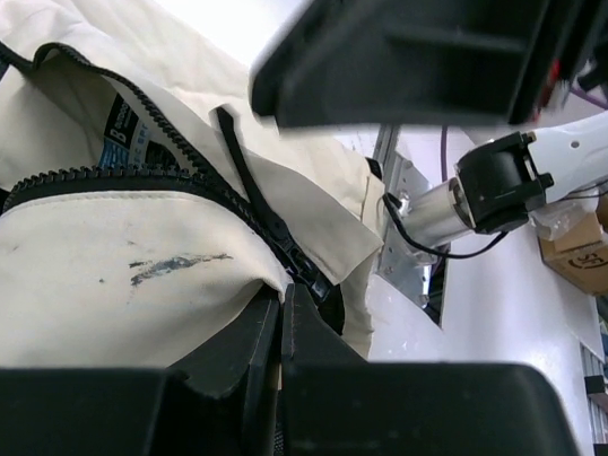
Measured from the camera, point x=27, y=205 is 5.7 in away.
Measured from the camera, the cardboard box at x=585, y=251 is 29.5 in away.
Measured from the camera, point x=258, y=16 is 20.3 in away.
Measured from the camera, the dark zipper at x=262, y=204 is 6.7 in away.
Measured from the camera, point x=113, y=156 is 11.9 in away.
Measured from the camera, point x=331, y=216 is 7.1 in away.
Point x=11, y=318 appears at a camera distance of 5.2 in.
Between point x=433, y=97 and point x=342, y=152, the one that lies farther from the camera is point x=342, y=152.
